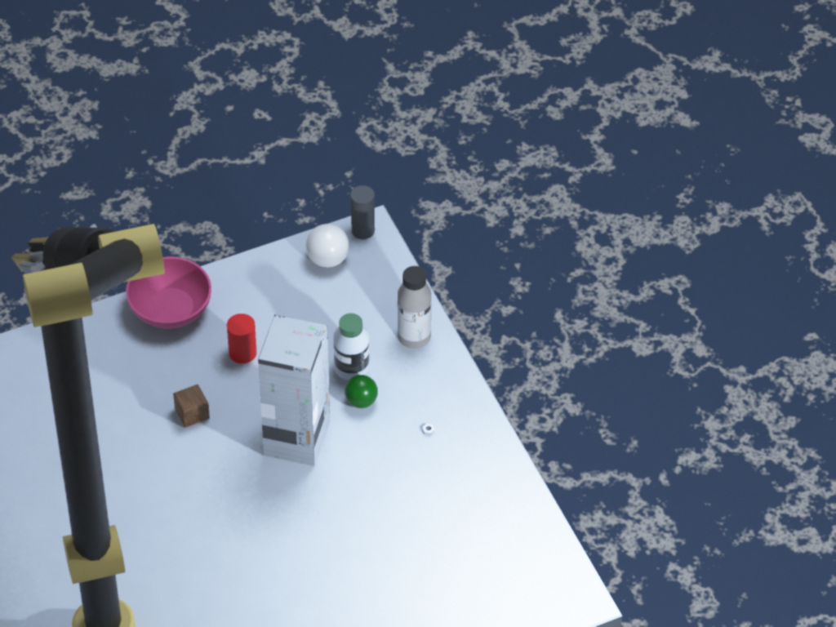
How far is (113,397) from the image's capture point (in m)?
3.961

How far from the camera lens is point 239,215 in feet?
17.246

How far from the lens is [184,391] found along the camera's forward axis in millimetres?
3924

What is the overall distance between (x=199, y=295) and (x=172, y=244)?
1175 millimetres

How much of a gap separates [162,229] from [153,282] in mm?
1180

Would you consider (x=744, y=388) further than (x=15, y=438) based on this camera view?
Yes

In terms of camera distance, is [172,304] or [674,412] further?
[674,412]

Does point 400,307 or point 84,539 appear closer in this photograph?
point 84,539

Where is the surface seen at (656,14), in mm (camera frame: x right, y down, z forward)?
(426, -534, 5555)

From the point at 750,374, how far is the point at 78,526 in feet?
5.864

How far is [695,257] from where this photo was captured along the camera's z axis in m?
5.201

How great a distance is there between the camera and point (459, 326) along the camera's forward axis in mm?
5108

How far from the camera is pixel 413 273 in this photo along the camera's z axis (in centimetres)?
393.1

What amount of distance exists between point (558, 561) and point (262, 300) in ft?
1.822

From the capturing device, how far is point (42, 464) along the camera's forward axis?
3.894 metres

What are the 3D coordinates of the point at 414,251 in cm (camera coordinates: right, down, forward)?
(-0.6, -10.3, 520.7)

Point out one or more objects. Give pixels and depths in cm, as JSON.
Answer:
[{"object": "cube", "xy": [191, 406], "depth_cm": 391.0}, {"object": "ball", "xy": [361, 391], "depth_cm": 391.9}]

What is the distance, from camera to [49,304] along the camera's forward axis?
3204 millimetres
